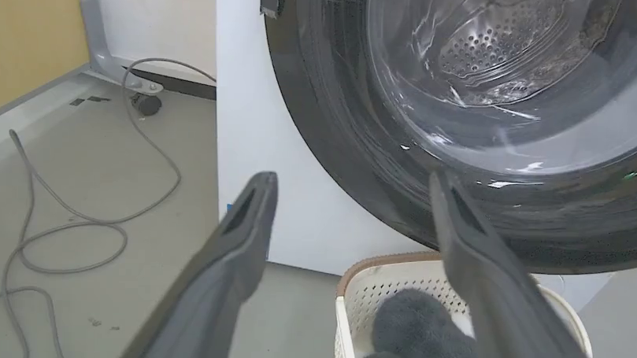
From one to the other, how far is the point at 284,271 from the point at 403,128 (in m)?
0.36

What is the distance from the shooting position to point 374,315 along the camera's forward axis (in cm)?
56.4

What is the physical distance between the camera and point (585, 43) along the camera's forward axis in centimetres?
39.4

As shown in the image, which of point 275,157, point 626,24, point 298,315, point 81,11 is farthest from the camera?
point 81,11

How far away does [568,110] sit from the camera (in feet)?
1.40

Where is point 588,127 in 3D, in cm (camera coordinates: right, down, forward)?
(31.8, -6.0, 41.8)

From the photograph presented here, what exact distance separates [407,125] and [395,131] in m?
0.02

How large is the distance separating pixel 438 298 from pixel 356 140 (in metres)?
0.32

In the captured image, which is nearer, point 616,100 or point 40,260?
point 616,100

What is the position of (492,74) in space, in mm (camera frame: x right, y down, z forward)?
(210, -127, 443)

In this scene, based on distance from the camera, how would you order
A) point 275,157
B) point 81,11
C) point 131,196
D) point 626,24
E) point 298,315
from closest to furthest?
point 626,24
point 275,157
point 298,315
point 131,196
point 81,11

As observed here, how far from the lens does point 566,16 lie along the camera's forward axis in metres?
0.39

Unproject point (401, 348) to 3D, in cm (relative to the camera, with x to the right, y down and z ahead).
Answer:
(10.8, 22.0, 49.9)

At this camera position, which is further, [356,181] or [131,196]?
[131,196]

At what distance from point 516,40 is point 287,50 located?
26.2 cm

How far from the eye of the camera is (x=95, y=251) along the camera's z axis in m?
0.68

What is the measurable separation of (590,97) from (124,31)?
1.09 m

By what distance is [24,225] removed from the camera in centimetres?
71.1

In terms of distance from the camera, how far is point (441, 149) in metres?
0.46

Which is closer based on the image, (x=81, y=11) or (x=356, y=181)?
(x=356, y=181)

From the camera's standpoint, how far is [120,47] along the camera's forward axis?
1081mm

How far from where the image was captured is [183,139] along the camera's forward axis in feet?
3.13

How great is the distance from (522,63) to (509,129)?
0.08m
